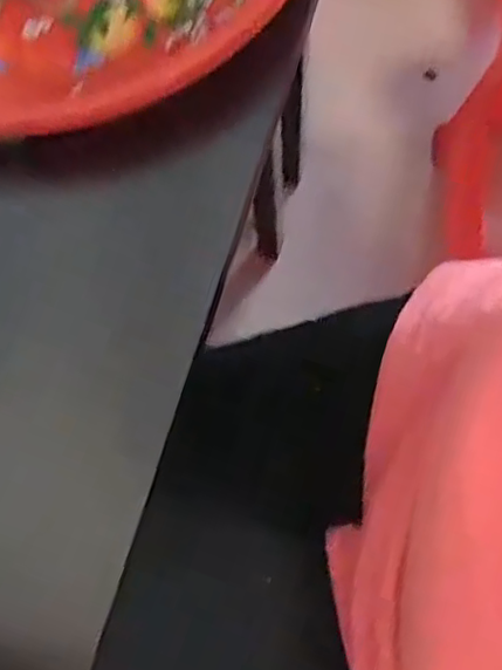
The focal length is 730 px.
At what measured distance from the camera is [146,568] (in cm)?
39.4

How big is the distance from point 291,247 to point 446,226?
0.842 feet

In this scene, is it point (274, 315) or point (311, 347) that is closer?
point (311, 347)

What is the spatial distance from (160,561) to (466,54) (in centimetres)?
103.2

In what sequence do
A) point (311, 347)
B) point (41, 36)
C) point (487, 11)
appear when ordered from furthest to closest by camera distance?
point (487, 11)
point (311, 347)
point (41, 36)

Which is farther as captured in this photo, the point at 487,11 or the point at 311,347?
the point at 487,11

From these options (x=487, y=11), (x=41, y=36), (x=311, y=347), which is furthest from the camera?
(x=487, y=11)

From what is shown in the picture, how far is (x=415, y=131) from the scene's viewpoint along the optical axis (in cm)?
119.2

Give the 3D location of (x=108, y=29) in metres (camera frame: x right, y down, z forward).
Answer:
(-0.058, -0.125, 0.290)

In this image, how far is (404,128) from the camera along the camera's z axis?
118.0 centimetres

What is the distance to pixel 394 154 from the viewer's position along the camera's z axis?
46.73 inches

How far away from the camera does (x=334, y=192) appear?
120.0 centimetres

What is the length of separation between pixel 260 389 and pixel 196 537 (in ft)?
0.32

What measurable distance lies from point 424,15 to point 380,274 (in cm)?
42.8

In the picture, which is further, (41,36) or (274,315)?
(274,315)

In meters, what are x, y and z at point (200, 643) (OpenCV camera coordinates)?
(-0.026, 0.160, 0.390)

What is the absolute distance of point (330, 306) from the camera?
1259mm

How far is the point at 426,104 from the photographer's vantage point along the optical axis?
1.18 m

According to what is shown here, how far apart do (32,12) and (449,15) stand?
0.98 m

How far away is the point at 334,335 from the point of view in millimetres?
473

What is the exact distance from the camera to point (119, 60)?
0.942ft

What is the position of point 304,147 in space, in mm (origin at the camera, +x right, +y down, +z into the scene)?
(89, -305, 1150)

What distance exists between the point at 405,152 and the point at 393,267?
19.9cm
